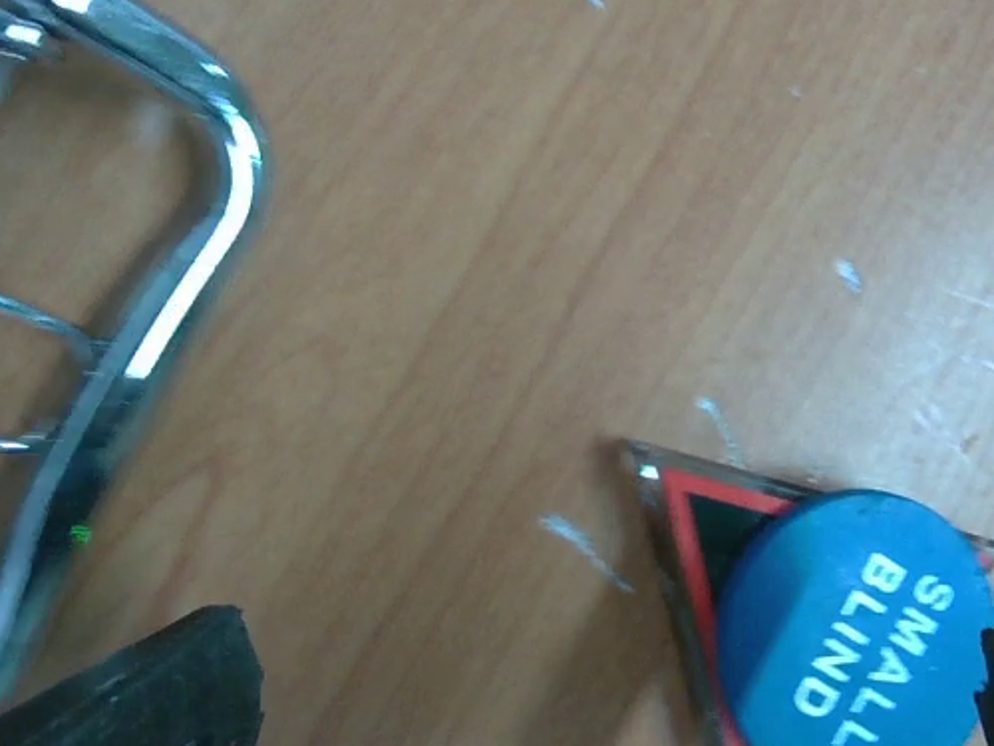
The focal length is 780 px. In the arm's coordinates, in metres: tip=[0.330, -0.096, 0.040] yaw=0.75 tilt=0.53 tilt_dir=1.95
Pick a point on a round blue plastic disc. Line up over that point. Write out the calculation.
Round blue plastic disc: at (851, 671)
Going straight down, the gripper lands at: (575, 595)
Gap right in the image ≈ 0.042 m
Gap up in the image ≈ -0.011 m
Image right, in the arm's axes = (cos(yaw), sin(yaw)) = (cos(0.75), sin(0.75)) = (0.732, 0.682)
Image up, in the arm's axes = (-sin(yaw), cos(yaw)) = (-0.682, 0.732)
Move = gap right · image right + gap up · image up = 0.042 · (0.732, 0.682) + (-0.011) · (-0.682, 0.732) = (0.038, 0.021) m
Target = tip + move = (0.330, -0.096) + (0.038, 0.021) = (0.368, -0.075) m
Length of the move = √(0.038² + 0.021²) = 0.043 m
Lined up before the move (within 0.02 m)? 0.043 ≥ 0.02, so no
